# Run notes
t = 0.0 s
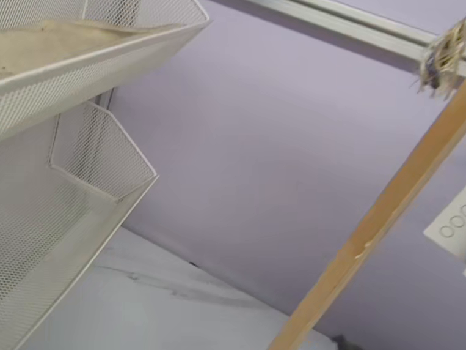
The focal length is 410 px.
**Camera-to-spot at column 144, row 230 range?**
0.69 m.

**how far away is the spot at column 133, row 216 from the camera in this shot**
0.68 m.

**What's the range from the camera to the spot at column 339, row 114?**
0.57 m.

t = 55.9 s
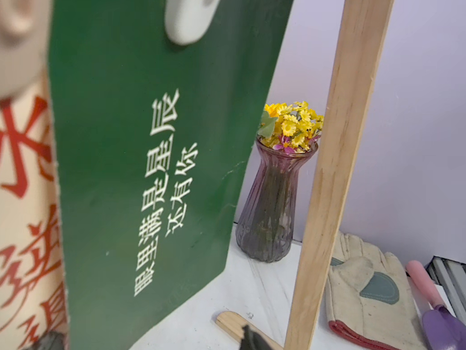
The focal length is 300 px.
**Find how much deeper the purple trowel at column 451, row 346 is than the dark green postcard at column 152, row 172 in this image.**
0.39 m.

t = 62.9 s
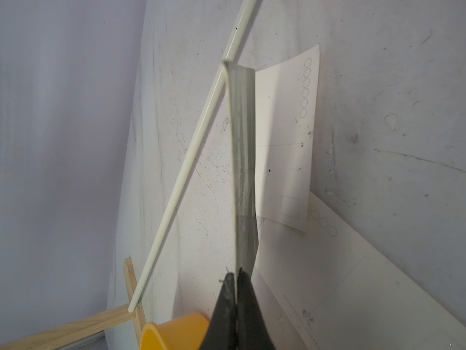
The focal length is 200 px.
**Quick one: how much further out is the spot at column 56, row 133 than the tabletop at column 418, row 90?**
0.38 m.

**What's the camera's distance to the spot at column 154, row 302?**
0.38 m.

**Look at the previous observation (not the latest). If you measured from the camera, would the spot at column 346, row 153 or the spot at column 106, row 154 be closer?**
The spot at column 106, row 154.

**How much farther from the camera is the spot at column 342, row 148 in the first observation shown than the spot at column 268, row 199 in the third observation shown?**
0.40 m.

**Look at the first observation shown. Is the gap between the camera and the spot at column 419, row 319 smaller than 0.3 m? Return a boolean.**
False

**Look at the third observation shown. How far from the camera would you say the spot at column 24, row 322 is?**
0.56 m.

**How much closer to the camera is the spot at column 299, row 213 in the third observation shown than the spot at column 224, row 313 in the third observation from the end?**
0.44 m.

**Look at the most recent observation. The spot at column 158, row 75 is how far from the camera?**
0.43 m.

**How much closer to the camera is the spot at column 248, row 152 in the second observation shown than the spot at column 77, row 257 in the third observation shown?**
0.42 m.

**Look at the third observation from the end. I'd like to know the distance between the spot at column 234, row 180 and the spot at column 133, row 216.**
0.19 m.

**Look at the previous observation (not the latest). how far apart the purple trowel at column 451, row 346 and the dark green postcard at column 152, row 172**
0.56 m.

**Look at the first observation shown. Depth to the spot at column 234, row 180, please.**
0.63 m.

